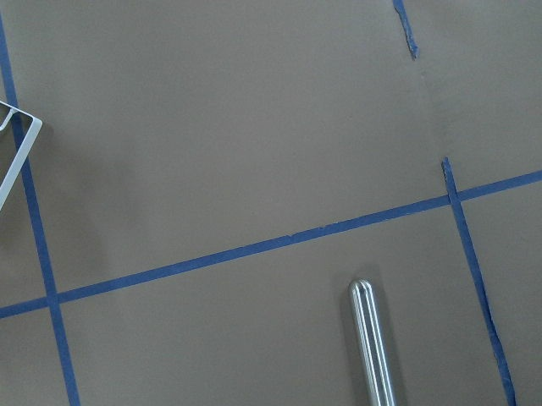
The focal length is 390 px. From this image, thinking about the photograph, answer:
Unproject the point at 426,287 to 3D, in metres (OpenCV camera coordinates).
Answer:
(0.149, 0.079, 0.380)

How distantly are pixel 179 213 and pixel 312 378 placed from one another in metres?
0.202

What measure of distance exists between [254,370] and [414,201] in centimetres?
22.3

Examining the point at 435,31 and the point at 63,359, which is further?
the point at 435,31

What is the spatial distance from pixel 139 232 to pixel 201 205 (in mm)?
65

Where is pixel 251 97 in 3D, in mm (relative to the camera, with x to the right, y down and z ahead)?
(-20, -107, 392)

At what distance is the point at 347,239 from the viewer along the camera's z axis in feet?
1.254

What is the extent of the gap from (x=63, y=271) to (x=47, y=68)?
20.2 cm

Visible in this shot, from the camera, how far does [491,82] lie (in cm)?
39.7

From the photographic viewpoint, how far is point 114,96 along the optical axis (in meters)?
0.390

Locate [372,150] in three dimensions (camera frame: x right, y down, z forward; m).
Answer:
(0.100, -0.054, 0.390)

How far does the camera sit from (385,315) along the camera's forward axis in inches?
14.84

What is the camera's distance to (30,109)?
38.7 centimetres

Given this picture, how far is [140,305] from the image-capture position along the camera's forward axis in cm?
37.4

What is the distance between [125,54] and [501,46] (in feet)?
1.250

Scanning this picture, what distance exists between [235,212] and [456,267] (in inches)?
8.73

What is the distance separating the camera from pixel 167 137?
0.387 metres

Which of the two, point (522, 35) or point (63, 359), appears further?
point (522, 35)

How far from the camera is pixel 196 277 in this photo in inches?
14.86

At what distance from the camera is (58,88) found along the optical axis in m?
0.390

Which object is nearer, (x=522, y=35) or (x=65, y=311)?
(x=65, y=311)
